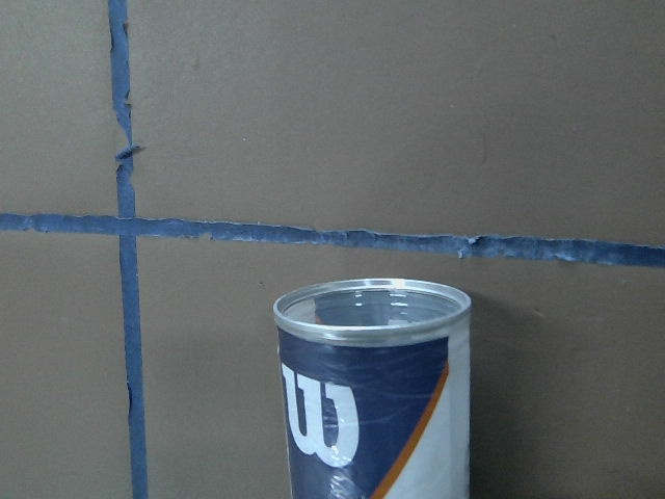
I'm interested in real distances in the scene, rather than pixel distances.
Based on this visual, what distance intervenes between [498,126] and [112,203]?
19.4cm

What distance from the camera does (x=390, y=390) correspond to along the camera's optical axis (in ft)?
0.527

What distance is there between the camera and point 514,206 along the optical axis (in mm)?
210

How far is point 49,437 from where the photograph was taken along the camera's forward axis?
0.935ft

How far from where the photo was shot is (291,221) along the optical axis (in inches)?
9.19

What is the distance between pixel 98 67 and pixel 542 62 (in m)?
0.211

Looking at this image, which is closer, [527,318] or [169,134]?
[527,318]

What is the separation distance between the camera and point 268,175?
233mm

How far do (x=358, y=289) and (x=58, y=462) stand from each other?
0.702 ft

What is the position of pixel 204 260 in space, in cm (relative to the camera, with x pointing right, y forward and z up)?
(-6.6, 24.7, -0.4)

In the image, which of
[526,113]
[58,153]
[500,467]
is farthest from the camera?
[58,153]

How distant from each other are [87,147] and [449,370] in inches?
8.28

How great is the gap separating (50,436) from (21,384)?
0.035 meters

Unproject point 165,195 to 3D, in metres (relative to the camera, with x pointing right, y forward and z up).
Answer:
(-0.085, 0.246, 0.029)

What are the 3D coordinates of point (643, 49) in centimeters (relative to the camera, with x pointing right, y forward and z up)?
(12.4, 19.1, 8.1)

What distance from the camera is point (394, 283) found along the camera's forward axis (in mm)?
225

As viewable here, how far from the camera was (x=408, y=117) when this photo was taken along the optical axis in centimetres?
21.5

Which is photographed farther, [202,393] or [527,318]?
[202,393]

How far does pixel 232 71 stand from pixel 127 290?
0.127 meters

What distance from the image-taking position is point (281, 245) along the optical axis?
0.236 metres

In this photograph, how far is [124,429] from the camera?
27.3 centimetres

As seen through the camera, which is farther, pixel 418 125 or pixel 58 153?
pixel 58 153

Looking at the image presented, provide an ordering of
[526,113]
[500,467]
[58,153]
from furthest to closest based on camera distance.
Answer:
[58,153] → [500,467] → [526,113]
